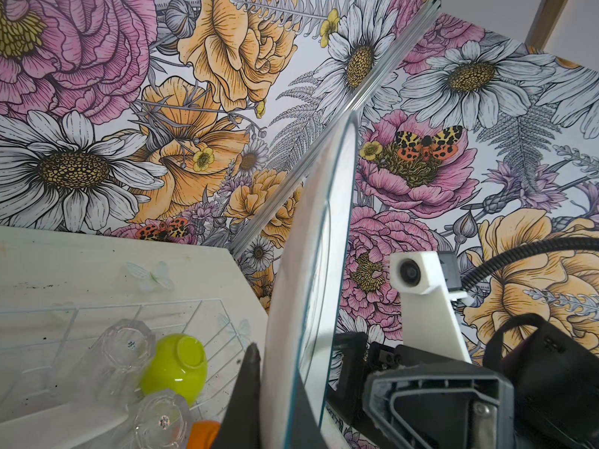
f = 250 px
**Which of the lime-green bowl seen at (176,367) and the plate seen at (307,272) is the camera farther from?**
the lime-green bowl

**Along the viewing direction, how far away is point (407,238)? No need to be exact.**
approx. 0.72 m

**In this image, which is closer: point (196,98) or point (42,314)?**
point (42,314)

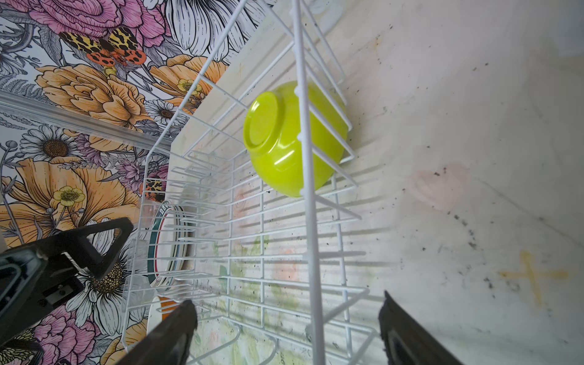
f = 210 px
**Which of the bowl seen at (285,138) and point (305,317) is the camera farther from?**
point (305,317)

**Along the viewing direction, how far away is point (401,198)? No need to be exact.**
approx. 0.17 m

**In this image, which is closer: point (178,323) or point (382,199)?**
point (178,323)

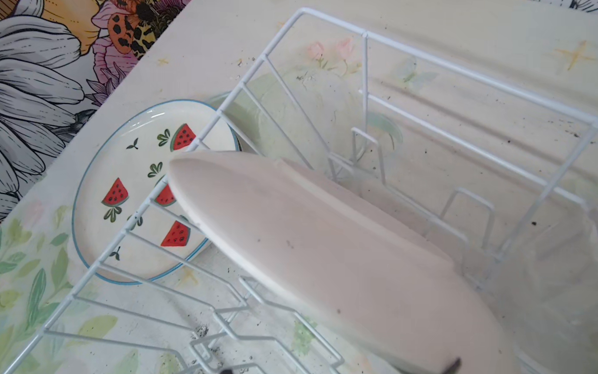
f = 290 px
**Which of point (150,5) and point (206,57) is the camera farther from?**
point (150,5)

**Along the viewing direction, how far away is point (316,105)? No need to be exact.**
approx. 0.35 m

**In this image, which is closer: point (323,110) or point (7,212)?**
point (323,110)

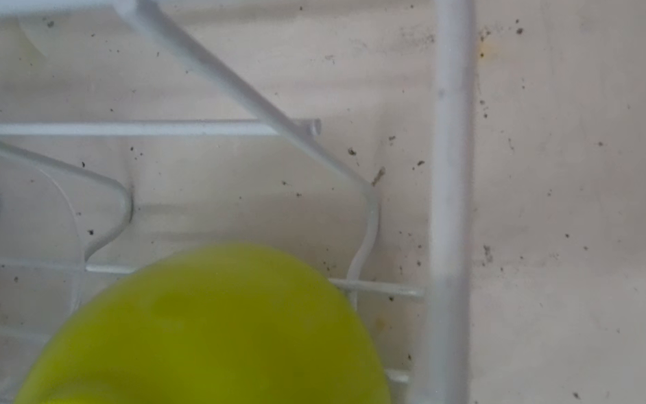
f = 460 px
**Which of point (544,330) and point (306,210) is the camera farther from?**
point (306,210)

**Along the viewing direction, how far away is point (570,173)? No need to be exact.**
approx. 0.15 m

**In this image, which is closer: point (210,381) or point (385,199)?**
point (210,381)

